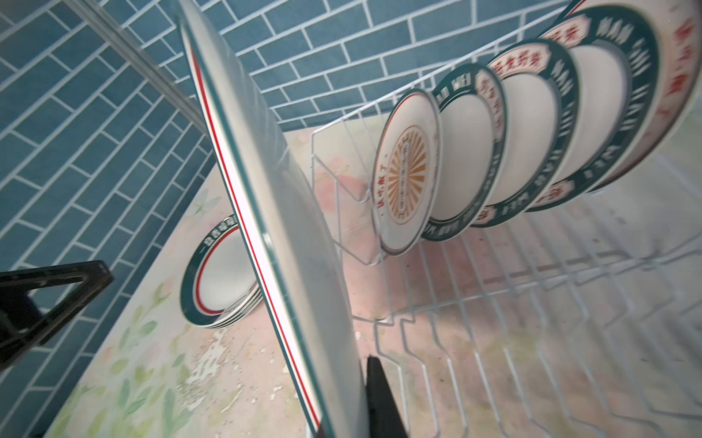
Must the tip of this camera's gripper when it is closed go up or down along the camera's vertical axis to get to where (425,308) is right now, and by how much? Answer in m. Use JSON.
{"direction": "down", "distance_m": 0.037}

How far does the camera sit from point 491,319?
26.4 centimetres

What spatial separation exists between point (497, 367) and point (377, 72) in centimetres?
48.6

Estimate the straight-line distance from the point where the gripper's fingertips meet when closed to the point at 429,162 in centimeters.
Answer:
20.8

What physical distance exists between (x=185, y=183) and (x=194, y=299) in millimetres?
436

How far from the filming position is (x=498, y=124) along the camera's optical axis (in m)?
0.221

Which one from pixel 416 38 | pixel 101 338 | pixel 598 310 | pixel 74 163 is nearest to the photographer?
pixel 598 310

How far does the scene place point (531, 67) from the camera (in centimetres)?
24.4

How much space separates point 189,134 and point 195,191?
153mm

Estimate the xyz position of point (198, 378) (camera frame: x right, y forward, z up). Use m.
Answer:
(-0.245, 0.380, -0.215)

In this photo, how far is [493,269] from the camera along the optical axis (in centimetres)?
28.4

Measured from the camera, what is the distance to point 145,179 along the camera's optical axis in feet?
2.040

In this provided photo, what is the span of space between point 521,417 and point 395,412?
9.11 inches

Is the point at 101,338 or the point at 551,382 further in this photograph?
the point at 101,338

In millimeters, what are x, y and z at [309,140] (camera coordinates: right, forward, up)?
(-111, 575, 193)

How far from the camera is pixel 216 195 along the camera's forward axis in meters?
0.627

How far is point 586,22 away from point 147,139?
84.1 cm

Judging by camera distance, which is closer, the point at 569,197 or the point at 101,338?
the point at 569,197

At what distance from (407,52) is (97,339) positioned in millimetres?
855

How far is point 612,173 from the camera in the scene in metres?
0.213

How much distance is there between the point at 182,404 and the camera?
0.369 m

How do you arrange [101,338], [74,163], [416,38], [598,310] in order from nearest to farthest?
[598,310]
[416,38]
[74,163]
[101,338]

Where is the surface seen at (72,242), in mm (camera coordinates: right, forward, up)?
(-594, 516, -24)

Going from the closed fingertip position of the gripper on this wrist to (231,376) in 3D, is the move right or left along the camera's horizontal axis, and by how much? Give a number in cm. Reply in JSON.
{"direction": "left", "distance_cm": 18.2}

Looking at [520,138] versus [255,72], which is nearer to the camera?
[520,138]

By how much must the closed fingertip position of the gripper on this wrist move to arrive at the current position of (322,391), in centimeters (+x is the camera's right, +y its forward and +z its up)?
(-0.7, -3.7, 1.5)

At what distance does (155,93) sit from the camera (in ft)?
2.092
